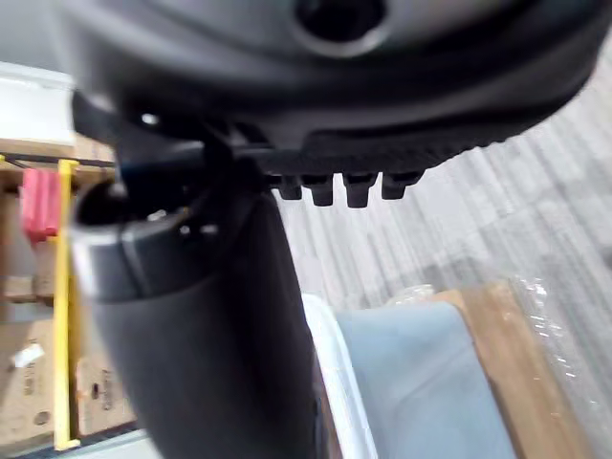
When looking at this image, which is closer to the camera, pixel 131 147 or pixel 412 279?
pixel 131 147

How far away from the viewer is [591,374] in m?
0.503

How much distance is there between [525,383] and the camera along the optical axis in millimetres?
553

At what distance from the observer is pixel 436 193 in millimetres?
707

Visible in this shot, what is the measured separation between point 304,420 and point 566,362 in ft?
2.253

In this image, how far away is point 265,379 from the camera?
0.062 m

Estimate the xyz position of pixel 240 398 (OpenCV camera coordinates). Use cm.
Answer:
(-1.4, 3.3, 5.9)

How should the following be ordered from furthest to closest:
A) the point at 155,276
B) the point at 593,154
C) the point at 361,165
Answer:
the point at 593,154, the point at 361,165, the point at 155,276

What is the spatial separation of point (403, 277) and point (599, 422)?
461 mm

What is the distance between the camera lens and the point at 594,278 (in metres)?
0.490

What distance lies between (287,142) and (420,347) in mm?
447

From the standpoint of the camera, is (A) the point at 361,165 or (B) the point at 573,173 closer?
(A) the point at 361,165

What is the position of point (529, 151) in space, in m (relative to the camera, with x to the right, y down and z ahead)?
(0.410, -0.157, 0.545)

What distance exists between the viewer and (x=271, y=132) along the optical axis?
61 millimetres

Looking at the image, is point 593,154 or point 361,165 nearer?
point 361,165

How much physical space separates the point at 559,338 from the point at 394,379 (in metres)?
0.391

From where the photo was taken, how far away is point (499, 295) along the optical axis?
0.611 meters

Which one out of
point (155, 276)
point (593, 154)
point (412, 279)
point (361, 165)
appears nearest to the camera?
point (155, 276)

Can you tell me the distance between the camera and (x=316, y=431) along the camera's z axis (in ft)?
0.260

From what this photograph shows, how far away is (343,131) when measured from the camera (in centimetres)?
6.0

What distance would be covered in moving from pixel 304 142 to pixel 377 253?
852 mm

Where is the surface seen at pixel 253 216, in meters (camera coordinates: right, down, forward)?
(-0.012, -0.004, 0.062)

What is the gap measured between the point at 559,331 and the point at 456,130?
67.2 cm
